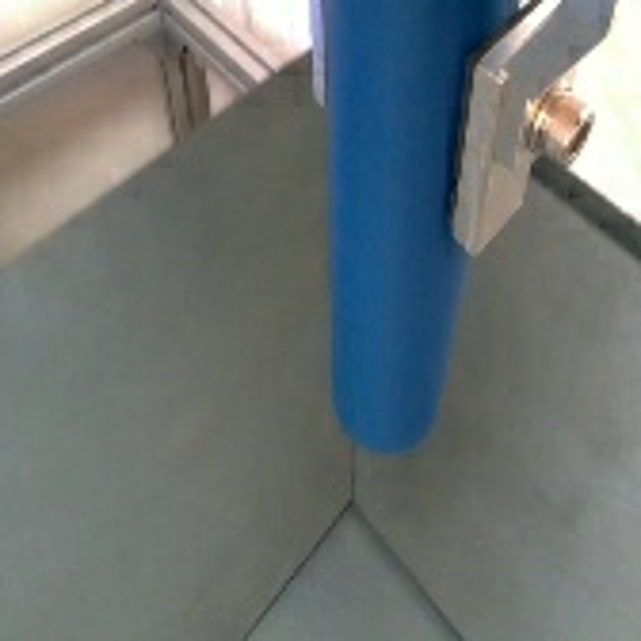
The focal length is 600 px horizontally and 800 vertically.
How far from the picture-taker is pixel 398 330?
17.3 cm

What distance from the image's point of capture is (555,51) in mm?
112

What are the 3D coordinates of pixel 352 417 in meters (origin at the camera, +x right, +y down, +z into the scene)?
(0.012, 0.025, 0.212)

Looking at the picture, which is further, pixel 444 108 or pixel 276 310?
pixel 276 310

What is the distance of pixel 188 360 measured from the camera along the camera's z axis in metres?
0.345

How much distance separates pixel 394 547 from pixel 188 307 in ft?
0.570

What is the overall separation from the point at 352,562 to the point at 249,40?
1.609 ft

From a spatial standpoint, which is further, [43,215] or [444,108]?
[43,215]

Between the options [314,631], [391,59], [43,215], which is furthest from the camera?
[43,215]

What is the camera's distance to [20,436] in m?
0.305

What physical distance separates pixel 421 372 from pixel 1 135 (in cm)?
69.9

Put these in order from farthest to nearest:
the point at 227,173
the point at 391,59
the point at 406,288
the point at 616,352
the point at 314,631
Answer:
1. the point at 314,631
2. the point at 227,173
3. the point at 616,352
4. the point at 406,288
5. the point at 391,59

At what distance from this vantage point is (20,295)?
302mm

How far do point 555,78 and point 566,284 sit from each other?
0.240 meters

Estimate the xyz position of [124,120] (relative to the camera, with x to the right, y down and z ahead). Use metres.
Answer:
(-0.269, -0.208, 0.834)

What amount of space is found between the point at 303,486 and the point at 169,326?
0.380 ft

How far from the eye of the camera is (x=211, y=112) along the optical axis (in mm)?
889

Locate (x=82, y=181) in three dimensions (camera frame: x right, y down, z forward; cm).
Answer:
(-32.2, -14.3, 83.1)

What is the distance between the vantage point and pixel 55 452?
0.313m

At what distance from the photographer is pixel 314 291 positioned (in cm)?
38.5

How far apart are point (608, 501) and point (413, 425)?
17.6cm

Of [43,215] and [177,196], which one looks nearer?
[177,196]

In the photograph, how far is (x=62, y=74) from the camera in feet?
2.299
